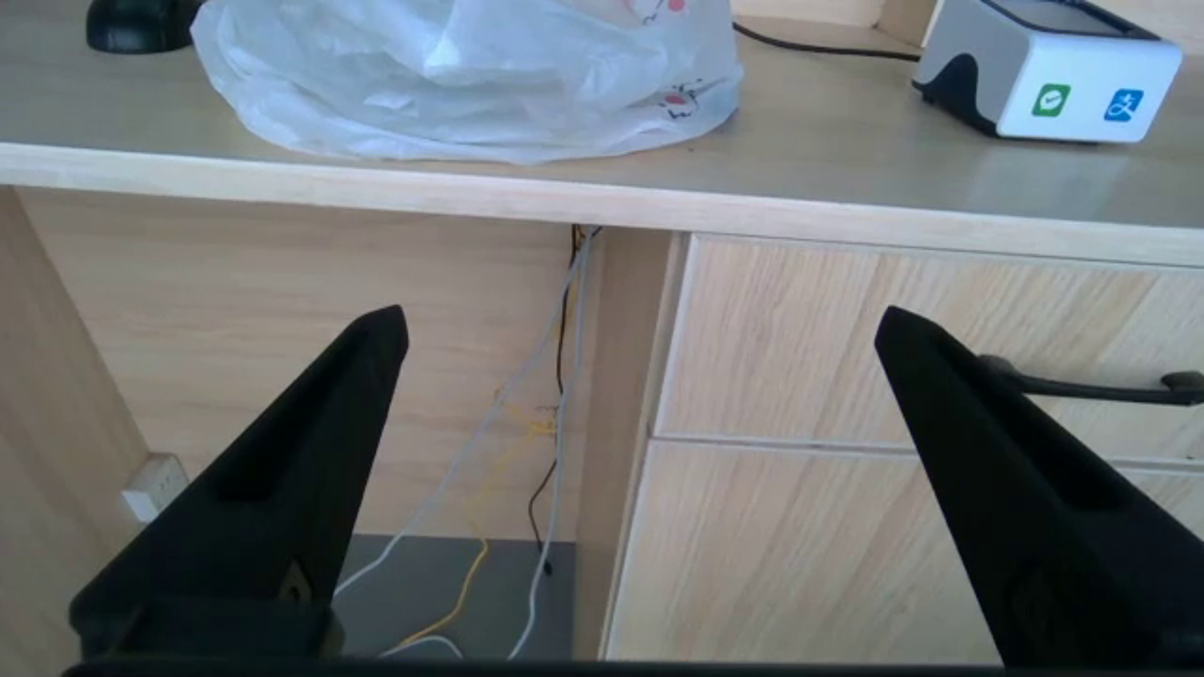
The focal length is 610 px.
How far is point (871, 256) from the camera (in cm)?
29.1
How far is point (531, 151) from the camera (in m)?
0.27
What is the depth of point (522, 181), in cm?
27.4
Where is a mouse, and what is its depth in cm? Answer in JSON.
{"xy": [136, 27], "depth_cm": 36.2}
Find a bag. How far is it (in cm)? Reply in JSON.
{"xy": [508, 81], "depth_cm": 24.4}
